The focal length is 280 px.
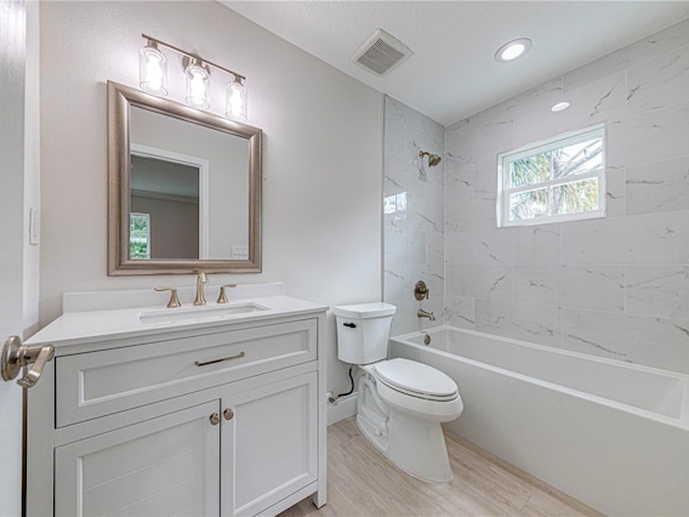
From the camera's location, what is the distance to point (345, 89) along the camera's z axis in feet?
6.39

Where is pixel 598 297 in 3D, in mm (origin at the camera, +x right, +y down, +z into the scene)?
(1647, 258, 1864)

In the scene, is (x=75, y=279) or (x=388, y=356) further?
(x=388, y=356)

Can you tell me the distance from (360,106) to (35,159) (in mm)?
1809

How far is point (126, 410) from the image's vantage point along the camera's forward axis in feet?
2.57

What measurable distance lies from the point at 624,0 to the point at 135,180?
8.41 ft

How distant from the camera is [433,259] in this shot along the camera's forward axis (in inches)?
102

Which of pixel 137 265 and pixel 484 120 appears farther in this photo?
pixel 484 120

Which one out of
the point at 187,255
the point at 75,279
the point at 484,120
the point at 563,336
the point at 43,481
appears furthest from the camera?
the point at 484,120

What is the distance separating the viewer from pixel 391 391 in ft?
4.95

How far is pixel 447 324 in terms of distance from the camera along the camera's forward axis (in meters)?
2.64

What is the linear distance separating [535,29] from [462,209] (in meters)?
1.28

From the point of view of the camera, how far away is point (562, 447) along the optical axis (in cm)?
139

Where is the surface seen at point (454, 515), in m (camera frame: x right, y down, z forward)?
(0.48, 1.13, 1.23)

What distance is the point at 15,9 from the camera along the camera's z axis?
44 cm

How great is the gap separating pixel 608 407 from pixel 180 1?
2732 millimetres

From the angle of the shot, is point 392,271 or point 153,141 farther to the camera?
point 392,271

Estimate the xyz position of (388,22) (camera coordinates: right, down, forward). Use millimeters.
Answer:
(240, -1308, 1544)

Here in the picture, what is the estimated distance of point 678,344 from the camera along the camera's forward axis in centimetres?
160

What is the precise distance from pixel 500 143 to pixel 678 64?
0.93m

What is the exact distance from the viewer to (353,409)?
1967mm

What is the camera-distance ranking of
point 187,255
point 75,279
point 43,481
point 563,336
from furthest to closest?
point 563,336
point 187,255
point 75,279
point 43,481

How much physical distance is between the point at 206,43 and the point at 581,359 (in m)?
2.91
